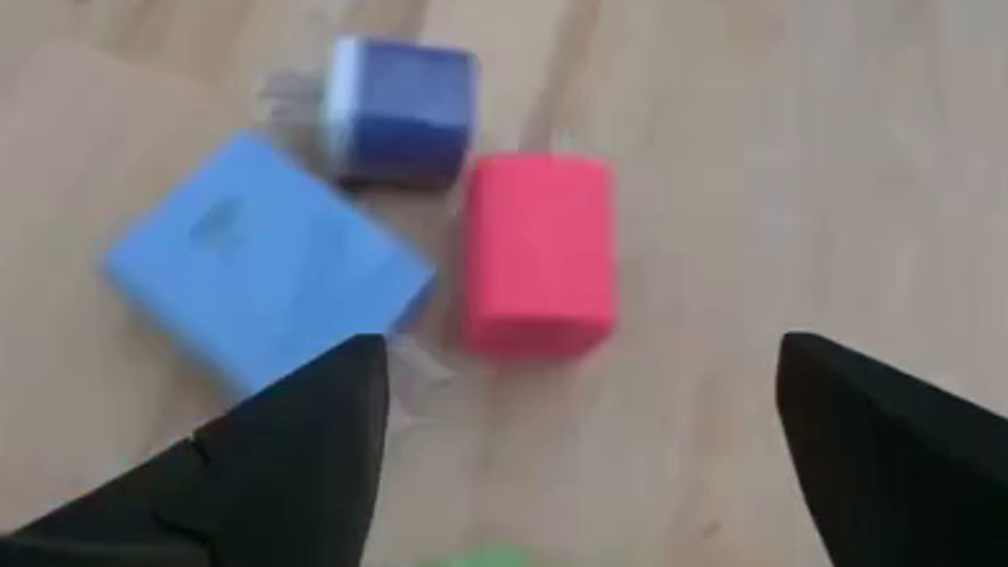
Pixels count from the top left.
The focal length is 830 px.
Query: Sorting the pink charger at (539,268) and the light-blue charger at (268,273) by pixel x in descending order, which comes first, the light-blue charger at (268,273) or the pink charger at (539,268)?
A: the pink charger
B: the light-blue charger
Result: A
Query: Rotate the picture so its left edge becomes the top. Is the light-blue charger at (268,273) now above or below the pink charger at (539,268)?
A: above
B: below
Result: A
